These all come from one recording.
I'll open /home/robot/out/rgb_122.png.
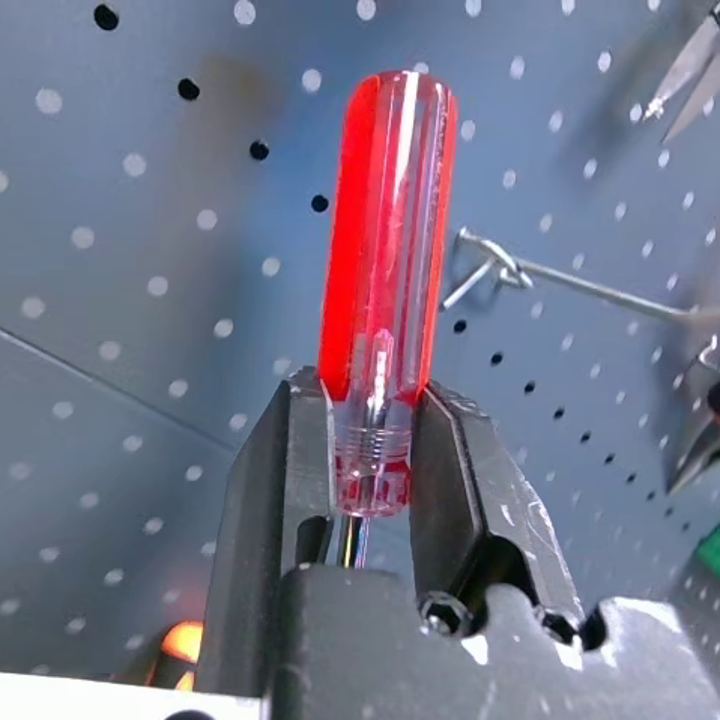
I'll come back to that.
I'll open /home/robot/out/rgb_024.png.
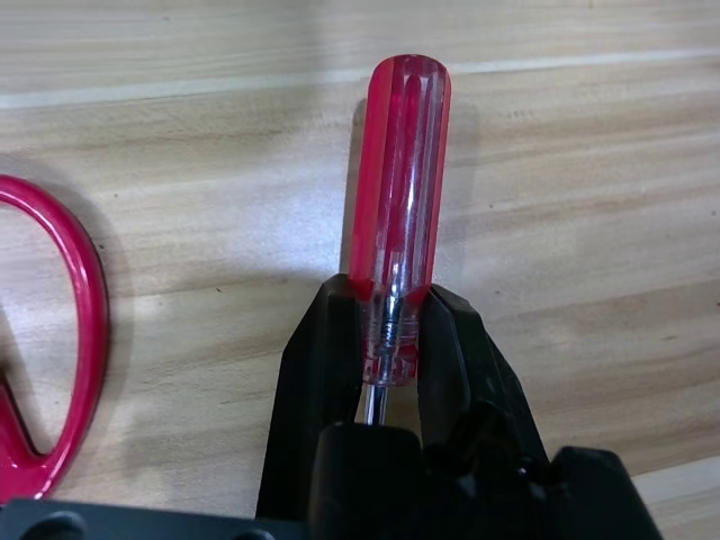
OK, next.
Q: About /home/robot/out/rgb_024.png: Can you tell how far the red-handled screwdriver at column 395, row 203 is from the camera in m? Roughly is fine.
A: 0.11
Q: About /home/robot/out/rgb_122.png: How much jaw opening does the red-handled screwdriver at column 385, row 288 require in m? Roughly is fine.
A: 0.02
